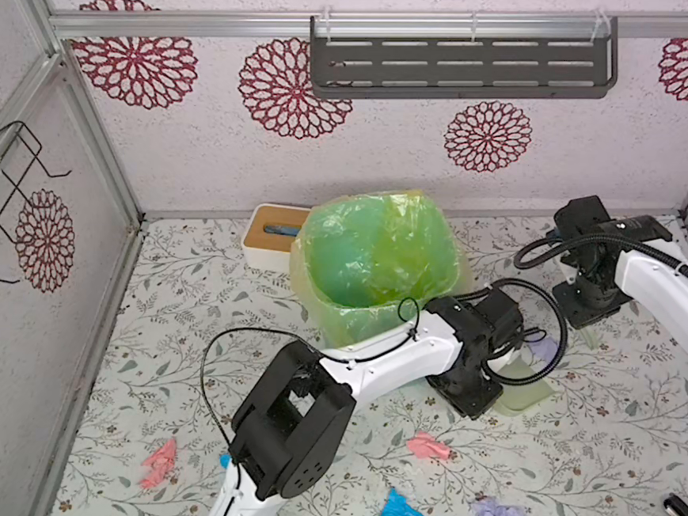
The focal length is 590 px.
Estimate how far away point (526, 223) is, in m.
1.234
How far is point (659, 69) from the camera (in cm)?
103.4
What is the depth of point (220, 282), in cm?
112.4
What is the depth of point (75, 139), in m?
1.070
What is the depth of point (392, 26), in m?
0.938
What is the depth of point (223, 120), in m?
1.098
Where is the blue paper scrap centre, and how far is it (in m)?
(396, 509), 0.861 m
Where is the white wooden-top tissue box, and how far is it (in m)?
(269, 232), 1.140 m
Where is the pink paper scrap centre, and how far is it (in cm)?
(423, 445), 90.6 cm
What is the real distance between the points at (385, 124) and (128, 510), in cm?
77.6
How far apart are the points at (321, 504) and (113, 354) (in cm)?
45.7
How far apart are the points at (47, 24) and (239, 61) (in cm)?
29.2
